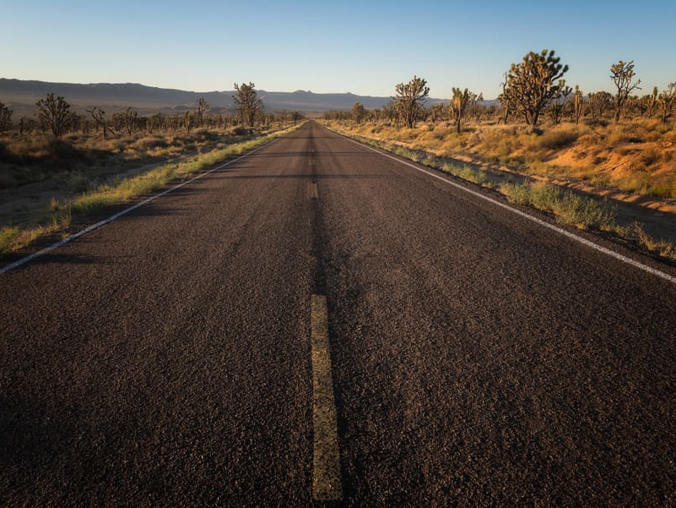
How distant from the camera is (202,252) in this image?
5.15 meters

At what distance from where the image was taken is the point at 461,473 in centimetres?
189

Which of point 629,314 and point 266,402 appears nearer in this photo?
point 266,402

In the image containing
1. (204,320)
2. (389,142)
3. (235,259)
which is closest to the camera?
(204,320)

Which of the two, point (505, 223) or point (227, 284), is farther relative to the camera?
point (505, 223)

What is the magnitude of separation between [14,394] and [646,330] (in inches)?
190

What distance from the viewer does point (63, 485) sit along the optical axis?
5.94 feet

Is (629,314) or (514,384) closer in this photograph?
(514,384)

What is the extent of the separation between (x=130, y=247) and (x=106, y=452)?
4.04 metres

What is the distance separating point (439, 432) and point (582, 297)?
2607 mm

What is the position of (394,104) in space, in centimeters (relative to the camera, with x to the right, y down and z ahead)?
(1072, -2845, 7102)

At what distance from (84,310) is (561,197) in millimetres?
10392

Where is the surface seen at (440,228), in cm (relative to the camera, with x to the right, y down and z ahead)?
(170, -42, 624)

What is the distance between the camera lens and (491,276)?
433 cm

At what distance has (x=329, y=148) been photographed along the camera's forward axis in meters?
24.8

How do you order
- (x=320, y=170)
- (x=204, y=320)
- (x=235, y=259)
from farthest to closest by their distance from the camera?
(x=320, y=170) > (x=235, y=259) > (x=204, y=320)

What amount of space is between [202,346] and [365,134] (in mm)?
49808

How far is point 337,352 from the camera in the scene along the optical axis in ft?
9.35

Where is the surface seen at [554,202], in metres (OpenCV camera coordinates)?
(4.49, -1.07, 7.82)

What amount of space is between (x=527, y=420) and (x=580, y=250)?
12.6 ft

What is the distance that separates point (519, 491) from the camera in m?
1.81

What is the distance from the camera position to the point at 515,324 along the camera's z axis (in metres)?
3.31

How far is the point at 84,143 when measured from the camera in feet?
102
